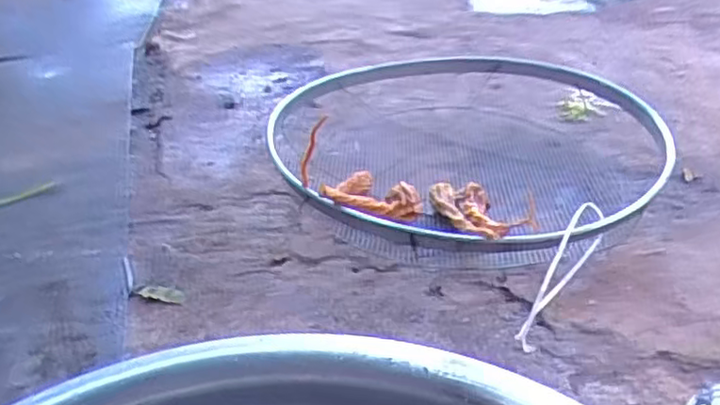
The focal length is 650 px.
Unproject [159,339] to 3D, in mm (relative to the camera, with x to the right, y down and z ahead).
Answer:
(-219, 150, 715)

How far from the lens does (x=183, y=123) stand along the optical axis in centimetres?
119.1

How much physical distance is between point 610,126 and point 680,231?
0.957 ft

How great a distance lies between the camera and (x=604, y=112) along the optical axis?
1.088 meters

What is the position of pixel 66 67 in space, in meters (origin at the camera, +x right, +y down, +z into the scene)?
(-0.668, -0.308, 1.485)

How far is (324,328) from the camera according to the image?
0.699 meters

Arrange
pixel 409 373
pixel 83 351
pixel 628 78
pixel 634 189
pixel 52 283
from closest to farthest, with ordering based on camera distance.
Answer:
pixel 409 373, pixel 83 351, pixel 52 283, pixel 634 189, pixel 628 78

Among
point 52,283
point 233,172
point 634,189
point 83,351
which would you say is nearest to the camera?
point 83,351

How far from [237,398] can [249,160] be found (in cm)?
63.3

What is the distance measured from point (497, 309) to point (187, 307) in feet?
1.149

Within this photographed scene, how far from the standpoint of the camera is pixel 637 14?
1675 mm

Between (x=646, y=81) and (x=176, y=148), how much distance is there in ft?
2.866

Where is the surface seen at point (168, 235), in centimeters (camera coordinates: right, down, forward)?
(-25.8, 4.5, 87.8)

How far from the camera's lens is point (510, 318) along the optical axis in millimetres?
676

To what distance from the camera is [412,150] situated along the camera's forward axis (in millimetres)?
1042

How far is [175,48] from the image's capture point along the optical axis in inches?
63.71

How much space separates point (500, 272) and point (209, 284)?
342 millimetres

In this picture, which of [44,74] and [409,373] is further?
[44,74]

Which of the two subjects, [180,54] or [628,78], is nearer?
[628,78]

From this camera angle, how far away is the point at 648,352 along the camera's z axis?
2.056ft

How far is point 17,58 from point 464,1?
1238 mm

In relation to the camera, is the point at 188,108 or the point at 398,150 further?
the point at 188,108

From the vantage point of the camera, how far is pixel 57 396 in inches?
16.90
